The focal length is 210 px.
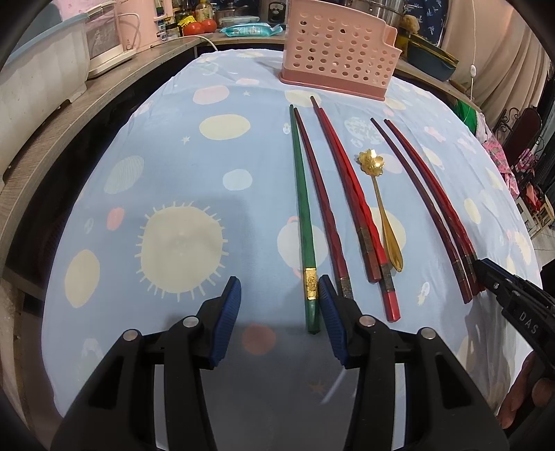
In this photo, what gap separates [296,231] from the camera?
14.3cm

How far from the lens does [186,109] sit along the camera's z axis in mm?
216

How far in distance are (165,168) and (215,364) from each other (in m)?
0.161

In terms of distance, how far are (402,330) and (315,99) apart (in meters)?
0.271

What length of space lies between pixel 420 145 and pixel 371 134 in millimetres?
79

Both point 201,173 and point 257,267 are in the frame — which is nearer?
point 257,267

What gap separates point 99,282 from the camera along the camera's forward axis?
0.108 meters

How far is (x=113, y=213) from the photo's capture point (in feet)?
0.450

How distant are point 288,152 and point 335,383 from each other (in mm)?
180

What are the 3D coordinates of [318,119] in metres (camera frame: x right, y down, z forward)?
(0.045, -0.120, 0.218)

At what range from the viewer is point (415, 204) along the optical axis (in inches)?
6.58

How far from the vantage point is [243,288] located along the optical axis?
121mm

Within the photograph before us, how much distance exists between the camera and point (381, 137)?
0.215m

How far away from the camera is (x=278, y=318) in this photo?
0.113 metres

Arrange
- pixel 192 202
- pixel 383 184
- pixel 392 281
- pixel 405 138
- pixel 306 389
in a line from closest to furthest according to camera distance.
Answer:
pixel 306 389 → pixel 392 281 → pixel 192 202 → pixel 383 184 → pixel 405 138

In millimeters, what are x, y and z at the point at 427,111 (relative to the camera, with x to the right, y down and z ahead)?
(303, -231, 308)

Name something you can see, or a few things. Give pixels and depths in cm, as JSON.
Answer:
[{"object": "tablecloth", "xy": [173, 173], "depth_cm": 16.1}, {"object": "pink basket", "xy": [338, 52], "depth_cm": 22.3}]

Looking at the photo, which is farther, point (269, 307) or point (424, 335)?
point (269, 307)
